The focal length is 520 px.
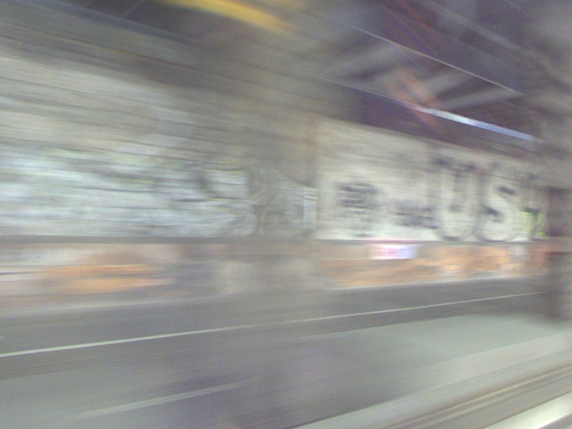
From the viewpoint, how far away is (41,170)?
7752 mm

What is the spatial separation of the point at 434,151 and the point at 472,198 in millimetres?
2051

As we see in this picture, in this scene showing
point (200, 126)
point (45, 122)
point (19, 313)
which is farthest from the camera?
point (200, 126)

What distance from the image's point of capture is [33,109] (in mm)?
7715

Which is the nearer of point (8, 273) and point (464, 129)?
point (8, 273)

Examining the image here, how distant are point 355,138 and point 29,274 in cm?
694

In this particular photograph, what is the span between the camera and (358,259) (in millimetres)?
11429

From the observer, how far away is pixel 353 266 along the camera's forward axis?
37.1 feet

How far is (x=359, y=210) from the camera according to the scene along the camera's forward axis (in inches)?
457

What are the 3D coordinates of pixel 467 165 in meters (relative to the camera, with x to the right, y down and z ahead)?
(5.02, -1.31, 14.11)

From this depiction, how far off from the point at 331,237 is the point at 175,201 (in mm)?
3555

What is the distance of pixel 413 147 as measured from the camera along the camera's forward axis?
41.9ft

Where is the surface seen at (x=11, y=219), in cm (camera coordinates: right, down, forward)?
(-383, 8, 756)

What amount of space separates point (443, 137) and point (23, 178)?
32.4 feet

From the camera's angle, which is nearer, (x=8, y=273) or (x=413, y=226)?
(x=8, y=273)

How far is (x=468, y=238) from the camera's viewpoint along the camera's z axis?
14.2m

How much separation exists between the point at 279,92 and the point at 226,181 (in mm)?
7128

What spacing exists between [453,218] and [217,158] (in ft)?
23.9

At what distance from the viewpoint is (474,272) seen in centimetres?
1417

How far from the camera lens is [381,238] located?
12.0m

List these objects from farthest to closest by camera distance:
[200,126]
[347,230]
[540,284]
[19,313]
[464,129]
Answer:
[464,129] > [347,230] > [200,126] > [19,313] > [540,284]

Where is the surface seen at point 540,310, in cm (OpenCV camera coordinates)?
(245, 89, 481)

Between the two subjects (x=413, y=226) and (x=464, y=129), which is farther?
(x=464, y=129)
